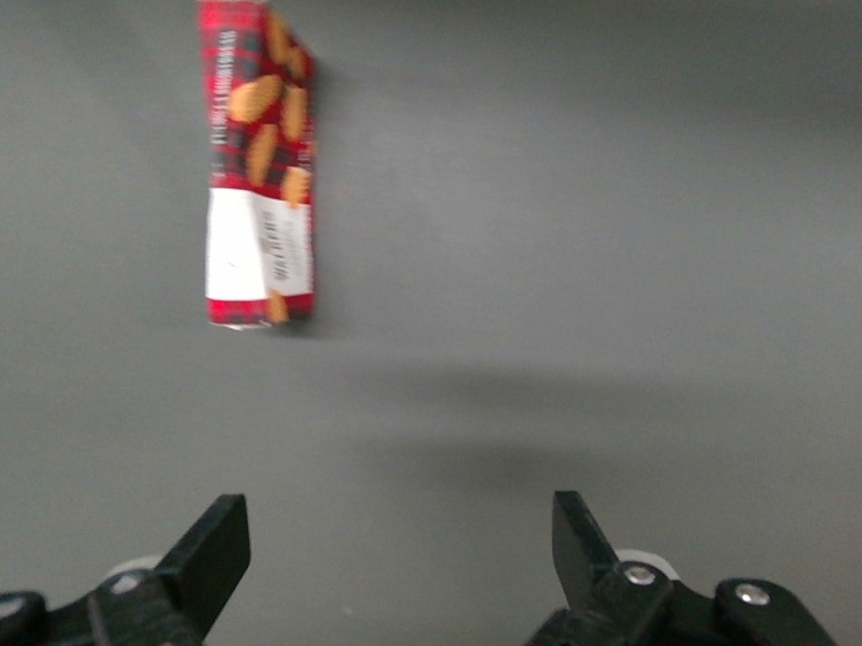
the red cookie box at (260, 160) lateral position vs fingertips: Left by 11cm.
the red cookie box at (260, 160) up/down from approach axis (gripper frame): Up by 14cm.
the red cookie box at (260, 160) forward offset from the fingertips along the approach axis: 23cm.
